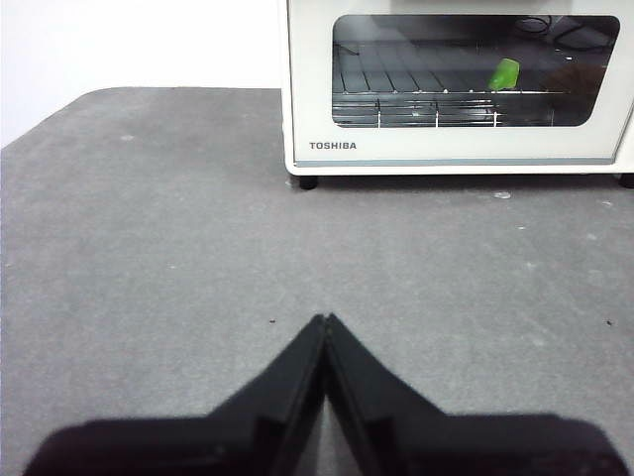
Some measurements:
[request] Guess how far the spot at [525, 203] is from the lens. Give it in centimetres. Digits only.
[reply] 41.7
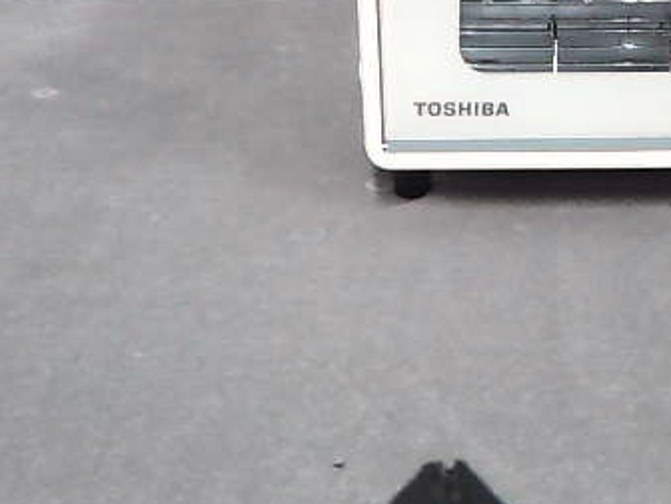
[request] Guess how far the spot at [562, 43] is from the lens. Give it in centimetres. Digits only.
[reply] 37.8
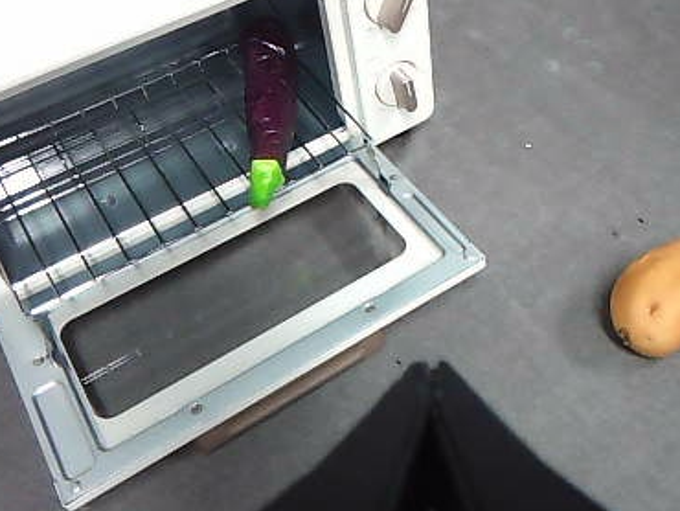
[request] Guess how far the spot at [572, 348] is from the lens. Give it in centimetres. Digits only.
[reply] 54.9
